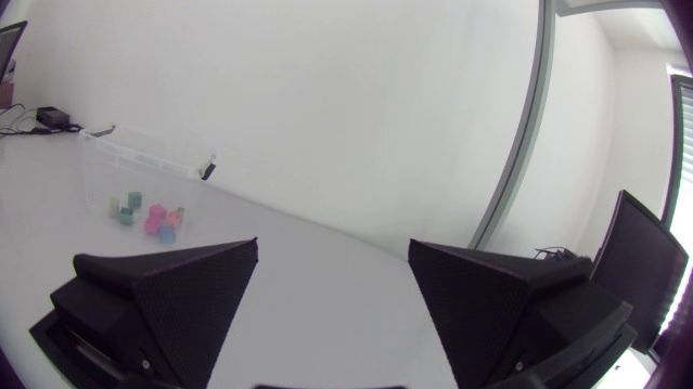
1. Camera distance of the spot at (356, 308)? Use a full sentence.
Looking through the camera, the spot at (356, 308) is about 46.4 cm away.
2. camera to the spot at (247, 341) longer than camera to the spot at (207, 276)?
yep
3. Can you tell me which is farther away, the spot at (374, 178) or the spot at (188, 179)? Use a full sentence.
Looking at the spot at (374, 178) and the spot at (188, 179), the one further back is the spot at (374, 178).
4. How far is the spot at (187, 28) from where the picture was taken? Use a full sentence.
Measured from the camera, the spot at (187, 28) is 54.3 cm away.
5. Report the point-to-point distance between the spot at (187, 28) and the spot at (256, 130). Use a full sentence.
The vector from the spot at (187, 28) to the spot at (256, 130) has a length of 45.2 cm.
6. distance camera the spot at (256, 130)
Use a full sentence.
The camera depth at the spot at (256, 130) is 69.6 cm.
